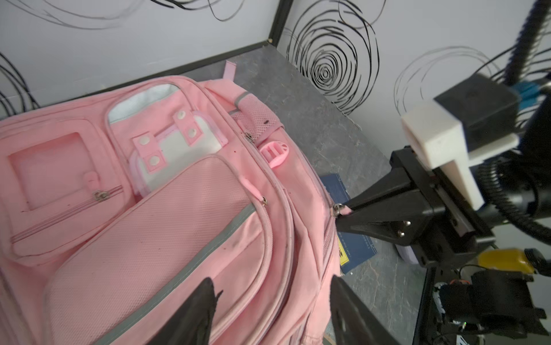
Suppose the image were accidentally flipped horizontally. Would the zipper slider at x=100, y=195 then show up to the right or left of the blue book at x=356, y=248?
1) right
2) left
1) right
If the zipper slider at x=100, y=195 and the blue book at x=356, y=248 were accidentally swapped, on which side of the blue book at x=356, y=248 would the zipper slider at x=100, y=195 then be, right or left?
1) right
2) left
1) right
To blur out the part of the bag at x=161, y=185 for privacy, which half of the image can stay sharp, right or left?
1) right
2) left
1) right
